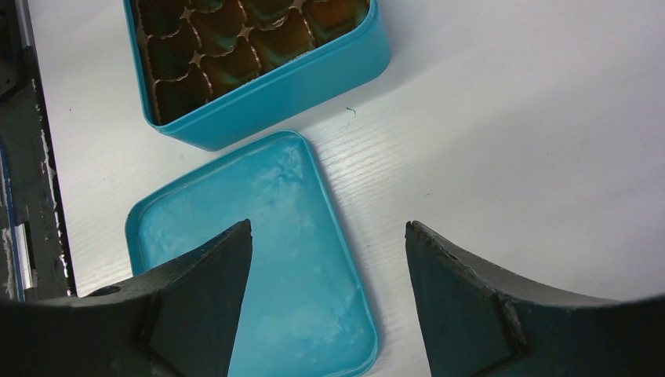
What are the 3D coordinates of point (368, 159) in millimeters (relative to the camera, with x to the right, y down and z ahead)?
(28, -23, 251)

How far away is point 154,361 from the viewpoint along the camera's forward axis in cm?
6.8

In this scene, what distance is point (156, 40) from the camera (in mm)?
272

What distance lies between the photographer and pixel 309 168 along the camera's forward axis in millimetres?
262

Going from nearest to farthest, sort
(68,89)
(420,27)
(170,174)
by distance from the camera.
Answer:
(420,27)
(170,174)
(68,89)

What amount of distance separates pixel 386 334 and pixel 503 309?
0.178 meters

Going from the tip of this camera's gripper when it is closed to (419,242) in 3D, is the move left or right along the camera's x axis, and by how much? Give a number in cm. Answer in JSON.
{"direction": "right", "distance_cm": 3.5}

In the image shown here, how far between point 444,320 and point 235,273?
7.2 centimetres

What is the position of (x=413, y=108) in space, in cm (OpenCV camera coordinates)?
(6.0, -5.9, 24.7)

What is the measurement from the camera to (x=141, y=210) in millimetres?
306

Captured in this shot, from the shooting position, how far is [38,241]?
0.345 metres

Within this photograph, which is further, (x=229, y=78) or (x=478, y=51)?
(x=229, y=78)

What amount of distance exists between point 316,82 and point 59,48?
34.2 cm

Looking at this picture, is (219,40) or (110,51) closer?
(219,40)

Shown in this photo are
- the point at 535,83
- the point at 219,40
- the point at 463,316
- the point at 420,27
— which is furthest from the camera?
the point at 219,40

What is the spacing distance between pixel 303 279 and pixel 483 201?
5.38 inches

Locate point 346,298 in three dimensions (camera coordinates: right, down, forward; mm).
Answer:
(11, 77, 238)

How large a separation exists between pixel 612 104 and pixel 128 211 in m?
0.386

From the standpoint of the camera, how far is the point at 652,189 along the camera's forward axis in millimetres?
196

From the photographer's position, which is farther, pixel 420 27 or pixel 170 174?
pixel 170 174

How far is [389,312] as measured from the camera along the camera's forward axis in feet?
0.754

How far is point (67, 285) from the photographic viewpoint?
323 mm

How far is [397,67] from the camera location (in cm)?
25.5

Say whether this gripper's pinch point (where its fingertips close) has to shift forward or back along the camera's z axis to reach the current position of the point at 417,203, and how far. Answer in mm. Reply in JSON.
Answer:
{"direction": "forward", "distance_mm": 86}

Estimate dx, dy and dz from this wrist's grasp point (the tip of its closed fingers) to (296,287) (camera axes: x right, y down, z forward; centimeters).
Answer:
(-2.4, 5.6, 10.1)

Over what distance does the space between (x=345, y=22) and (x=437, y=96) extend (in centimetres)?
8.7

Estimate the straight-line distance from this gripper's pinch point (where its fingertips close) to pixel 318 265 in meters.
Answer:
0.106
